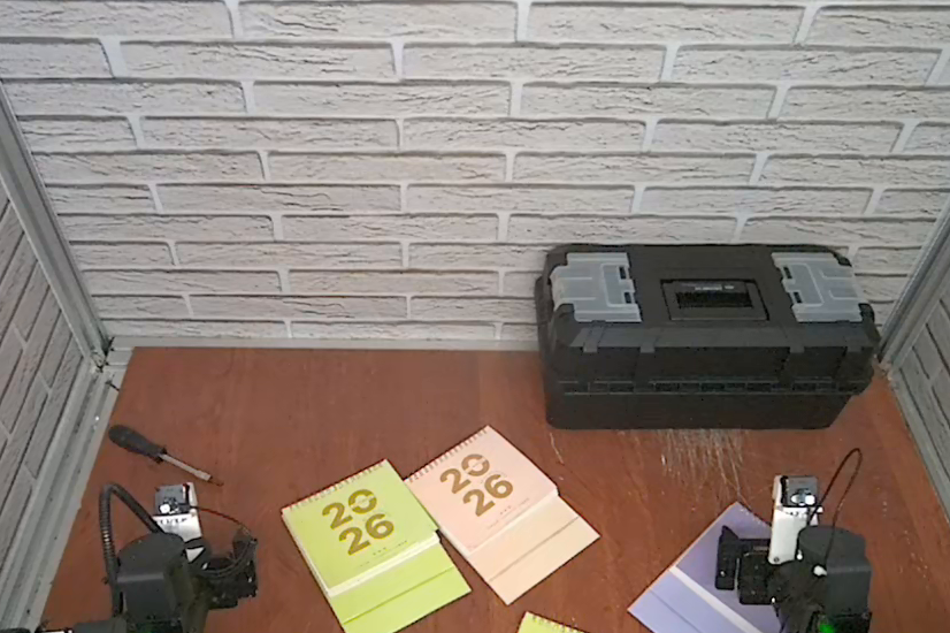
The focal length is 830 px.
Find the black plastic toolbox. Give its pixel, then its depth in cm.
(631, 335), 101.4 cm
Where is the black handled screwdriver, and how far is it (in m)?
(129, 440), 1.109 m
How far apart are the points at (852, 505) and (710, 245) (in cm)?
39.3
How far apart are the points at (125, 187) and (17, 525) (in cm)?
45.8
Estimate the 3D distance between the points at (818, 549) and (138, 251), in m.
0.94
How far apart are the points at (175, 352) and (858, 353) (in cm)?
93.2
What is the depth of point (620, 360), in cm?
102.2
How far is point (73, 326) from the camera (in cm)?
121.5
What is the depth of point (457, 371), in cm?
121.3
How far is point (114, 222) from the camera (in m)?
1.12
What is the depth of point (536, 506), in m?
1.05
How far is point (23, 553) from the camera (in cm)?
106.5
